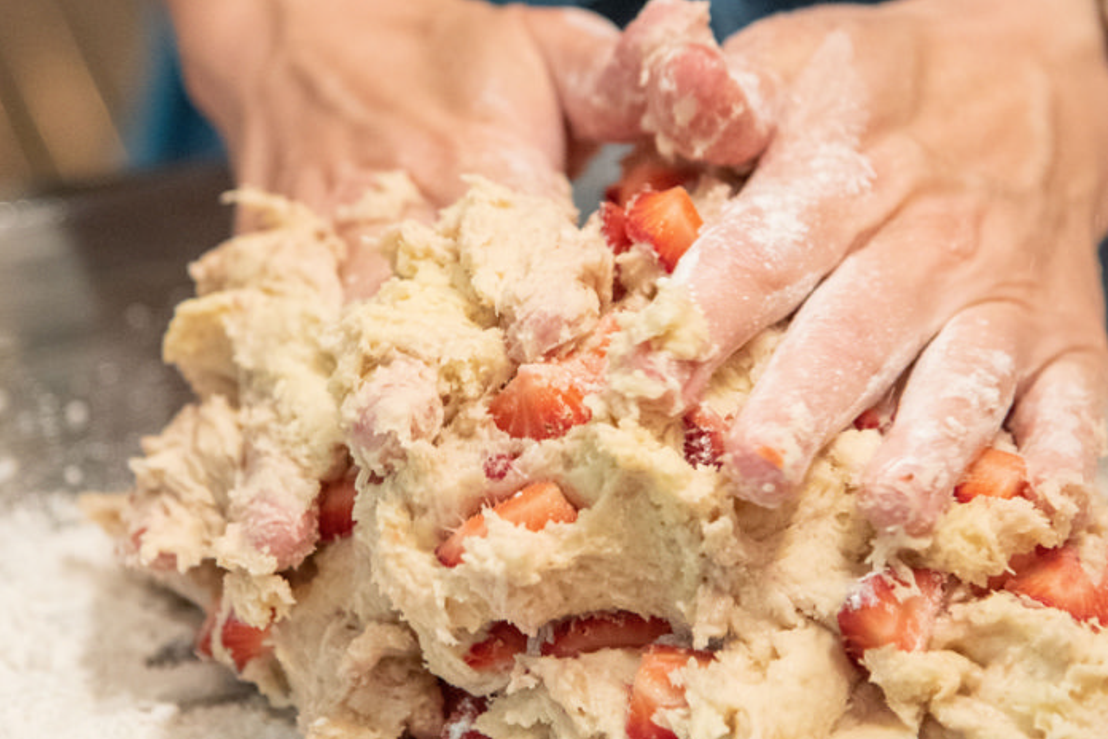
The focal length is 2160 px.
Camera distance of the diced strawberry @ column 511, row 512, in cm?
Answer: Estimated at 47 centimeters.
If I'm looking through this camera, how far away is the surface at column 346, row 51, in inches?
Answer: About 22 inches from the camera.
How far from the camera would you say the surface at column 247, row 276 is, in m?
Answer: The depth is 0.53 meters.
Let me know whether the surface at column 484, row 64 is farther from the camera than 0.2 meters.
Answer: yep
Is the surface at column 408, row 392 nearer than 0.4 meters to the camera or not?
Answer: nope
